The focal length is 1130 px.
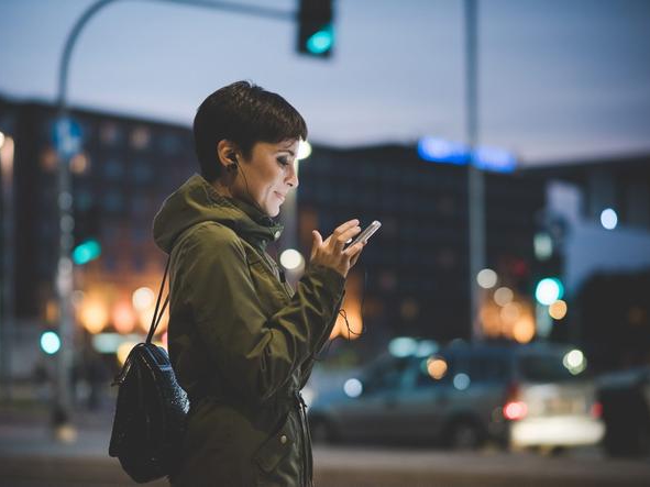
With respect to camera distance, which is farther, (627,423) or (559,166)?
(627,423)

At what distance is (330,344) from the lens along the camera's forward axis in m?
2.81

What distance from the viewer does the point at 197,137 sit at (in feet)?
8.79

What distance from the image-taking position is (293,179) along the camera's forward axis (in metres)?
2.63

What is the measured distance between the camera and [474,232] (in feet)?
103

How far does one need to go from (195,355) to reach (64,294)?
58.8 feet

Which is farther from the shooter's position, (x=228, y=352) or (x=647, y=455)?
(x=647, y=455)

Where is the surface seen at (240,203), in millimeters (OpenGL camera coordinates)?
(-193, 90, -2568)

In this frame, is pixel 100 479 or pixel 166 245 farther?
pixel 100 479

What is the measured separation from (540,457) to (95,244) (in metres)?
8.47

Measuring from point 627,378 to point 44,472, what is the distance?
8814 mm

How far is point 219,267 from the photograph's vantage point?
235 cm

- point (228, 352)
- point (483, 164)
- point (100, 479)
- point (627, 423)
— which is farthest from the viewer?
point (483, 164)

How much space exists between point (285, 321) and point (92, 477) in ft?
36.9

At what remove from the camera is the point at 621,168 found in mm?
8311

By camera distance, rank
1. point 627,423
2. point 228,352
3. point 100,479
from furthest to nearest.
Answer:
point 627,423 → point 100,479 → point 228,352

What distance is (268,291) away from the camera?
245 centimetres

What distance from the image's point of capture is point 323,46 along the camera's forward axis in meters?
13.2

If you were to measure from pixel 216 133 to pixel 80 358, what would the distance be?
43.0 meters

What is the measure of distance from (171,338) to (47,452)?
13.1 m

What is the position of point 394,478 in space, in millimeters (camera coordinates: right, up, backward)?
(726, -2467, -11804)

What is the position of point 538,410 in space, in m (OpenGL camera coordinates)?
(3.29, -2.58, -17.36)

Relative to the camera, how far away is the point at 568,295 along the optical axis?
19.2m
